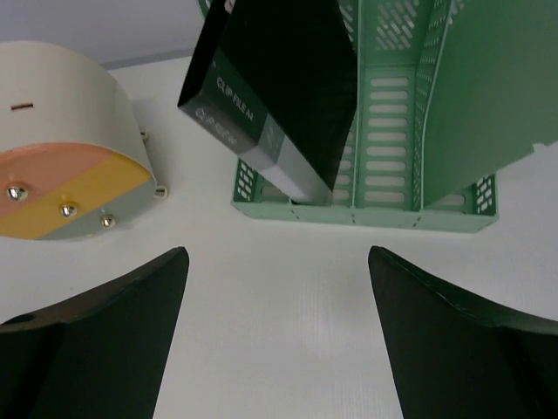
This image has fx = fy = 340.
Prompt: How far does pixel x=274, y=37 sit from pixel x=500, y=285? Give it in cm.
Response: 40.8 centimeters

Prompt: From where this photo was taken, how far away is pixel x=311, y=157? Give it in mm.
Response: 417 millimeters

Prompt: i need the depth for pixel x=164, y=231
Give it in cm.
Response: 57.3 centimeters

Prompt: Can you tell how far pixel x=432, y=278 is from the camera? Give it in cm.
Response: 10.5 centimeters

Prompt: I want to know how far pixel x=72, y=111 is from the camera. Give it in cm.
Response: 40.0 centimeters

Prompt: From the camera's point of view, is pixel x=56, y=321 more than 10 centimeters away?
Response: no

